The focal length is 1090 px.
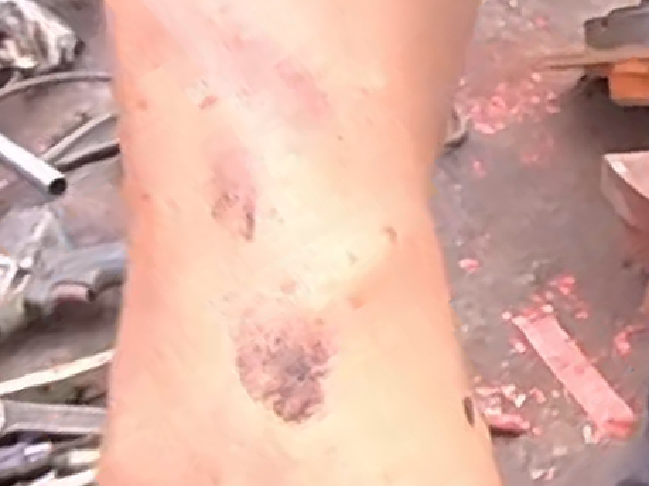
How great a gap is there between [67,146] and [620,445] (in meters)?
0.58

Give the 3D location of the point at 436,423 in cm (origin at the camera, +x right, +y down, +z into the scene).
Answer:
(1.6, 2.7, 16.1)

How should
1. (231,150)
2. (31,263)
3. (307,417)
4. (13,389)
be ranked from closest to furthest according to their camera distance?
(307,417) → (231,150) → (13,389) → (31,263)

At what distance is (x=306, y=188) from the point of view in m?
0.17

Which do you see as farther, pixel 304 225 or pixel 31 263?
pixel 31 263

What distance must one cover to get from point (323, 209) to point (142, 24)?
0.06m

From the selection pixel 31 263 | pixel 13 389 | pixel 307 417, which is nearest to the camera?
pixel 307 417

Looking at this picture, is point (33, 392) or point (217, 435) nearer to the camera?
point (217, 435)

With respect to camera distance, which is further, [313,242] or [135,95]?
[135,95]

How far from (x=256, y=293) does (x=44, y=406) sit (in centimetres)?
60.1

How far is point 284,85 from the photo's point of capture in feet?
0.59

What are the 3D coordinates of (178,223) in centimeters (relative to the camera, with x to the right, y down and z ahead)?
(-2.4, -0.3, 18.1)

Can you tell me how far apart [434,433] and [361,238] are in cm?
3.2

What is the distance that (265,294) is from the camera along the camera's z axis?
16.5 centimetres

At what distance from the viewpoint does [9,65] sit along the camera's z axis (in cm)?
112.5

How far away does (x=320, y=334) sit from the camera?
0.526 ft

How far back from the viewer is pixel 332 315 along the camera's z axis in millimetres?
161

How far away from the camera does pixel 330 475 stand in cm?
15.5

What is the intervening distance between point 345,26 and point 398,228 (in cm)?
3.9

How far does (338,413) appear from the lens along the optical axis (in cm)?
15.7

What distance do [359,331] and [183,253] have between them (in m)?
0.04

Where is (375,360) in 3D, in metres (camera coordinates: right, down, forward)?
(0.008, 0.017, 0.160)

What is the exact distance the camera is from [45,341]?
2.861 feet
